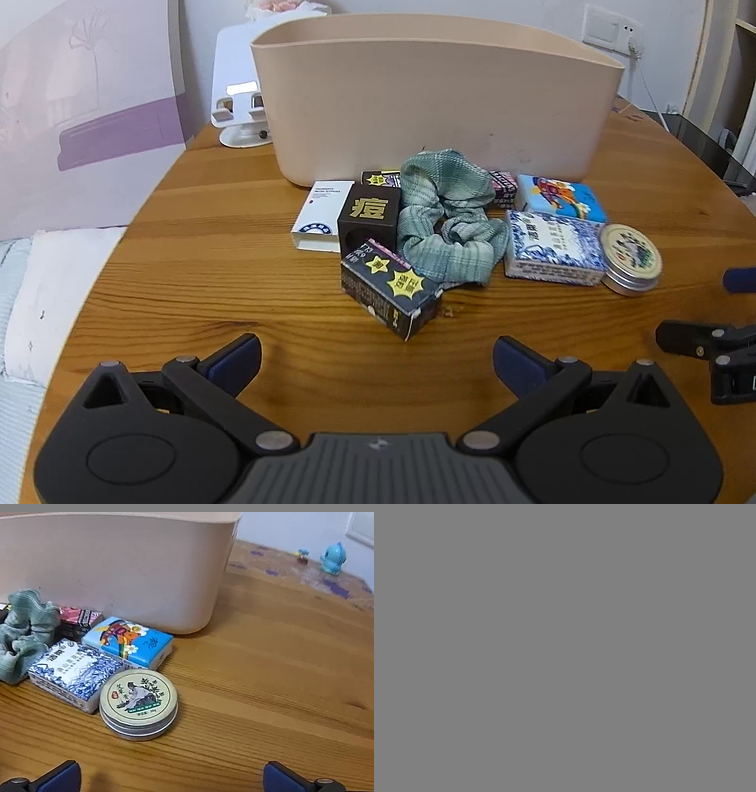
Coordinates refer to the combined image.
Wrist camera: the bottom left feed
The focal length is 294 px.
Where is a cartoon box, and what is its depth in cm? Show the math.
Position in the image: (129, 642)
Edge pixels: (90, 629), (167, 656)
Apparent span = sqrt((167 - 90)^2 + (656 - 629)^2) = 82 px
Physical span ≈ 7.1 cm
Distance = focal length * physical span / apparent span = 294 * 7.1 / 82 = 25.5 cm
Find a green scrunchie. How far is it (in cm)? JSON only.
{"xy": [20, 637], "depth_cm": 23.2}
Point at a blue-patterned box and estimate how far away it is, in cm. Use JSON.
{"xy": [73, 672], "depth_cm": 20.6}
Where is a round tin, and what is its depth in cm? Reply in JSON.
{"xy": [138, 704], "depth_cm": 19.5}
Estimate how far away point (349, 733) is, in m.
0.223
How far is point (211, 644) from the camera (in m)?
0.286
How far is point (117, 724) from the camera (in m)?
0.187
